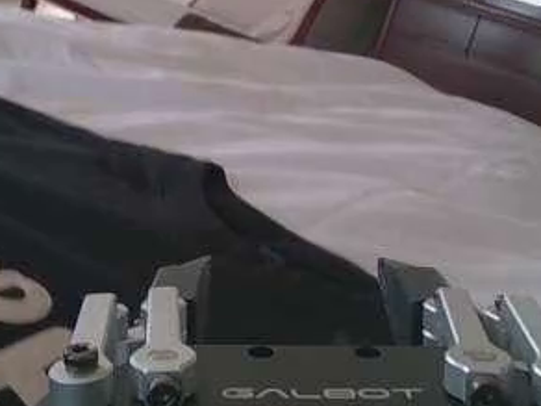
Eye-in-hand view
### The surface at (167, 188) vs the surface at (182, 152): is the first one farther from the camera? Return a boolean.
false

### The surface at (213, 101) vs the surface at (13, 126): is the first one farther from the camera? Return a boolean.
true

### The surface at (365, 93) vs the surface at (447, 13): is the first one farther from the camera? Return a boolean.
false

